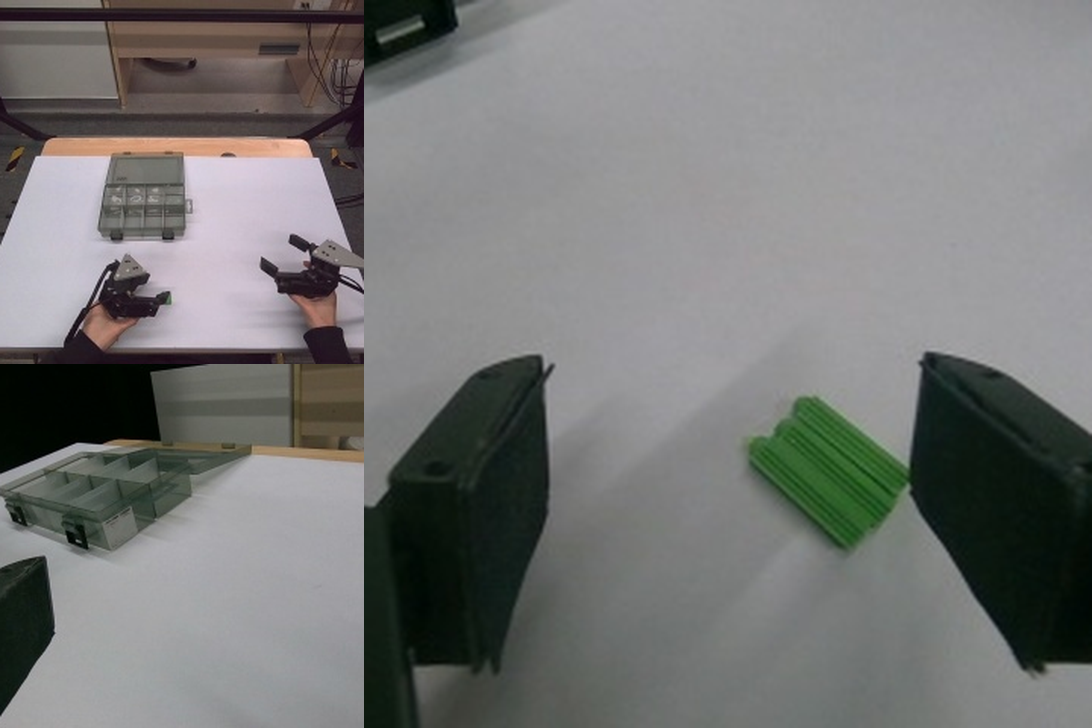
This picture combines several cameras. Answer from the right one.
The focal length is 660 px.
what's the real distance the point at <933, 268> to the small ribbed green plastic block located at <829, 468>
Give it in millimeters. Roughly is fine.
About 63 millimetres
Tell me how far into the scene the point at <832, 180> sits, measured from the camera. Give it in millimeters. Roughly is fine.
About 169 millimetres
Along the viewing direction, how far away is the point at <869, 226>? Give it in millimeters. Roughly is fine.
About 165 millimetres
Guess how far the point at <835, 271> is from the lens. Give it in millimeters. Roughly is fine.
About 155 millimetres
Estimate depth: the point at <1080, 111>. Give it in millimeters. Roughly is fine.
About 210 millimetres
